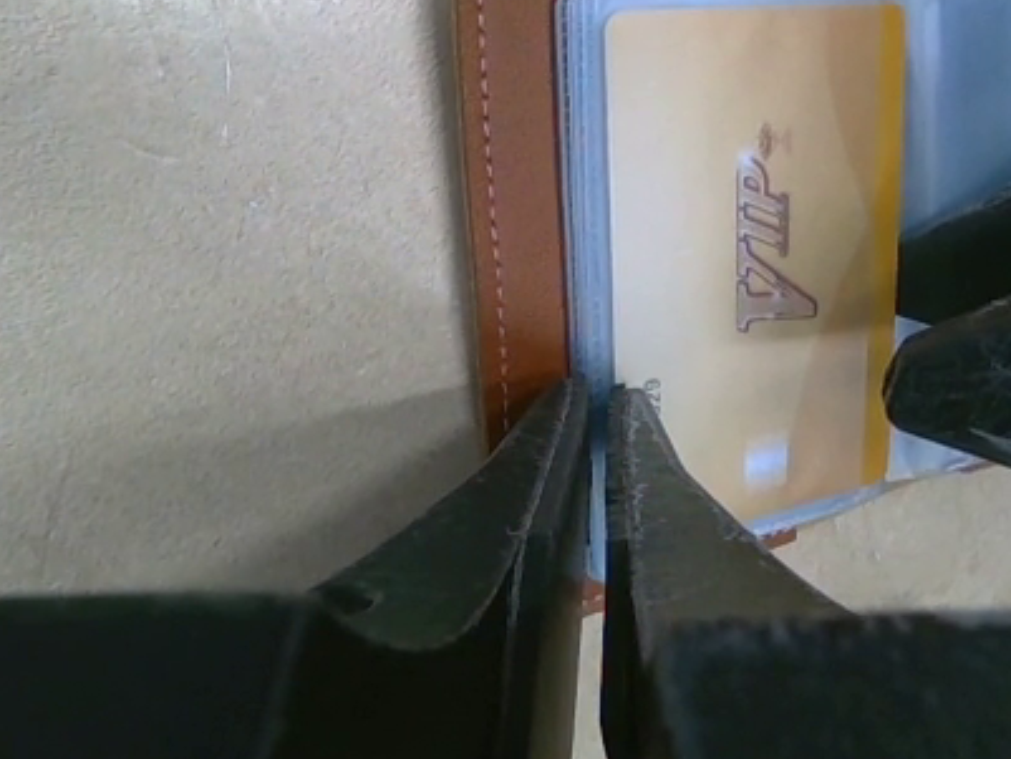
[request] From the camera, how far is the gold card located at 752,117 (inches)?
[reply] 5.9 inches
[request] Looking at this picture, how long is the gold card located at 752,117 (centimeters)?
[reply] 8.4 centimeters
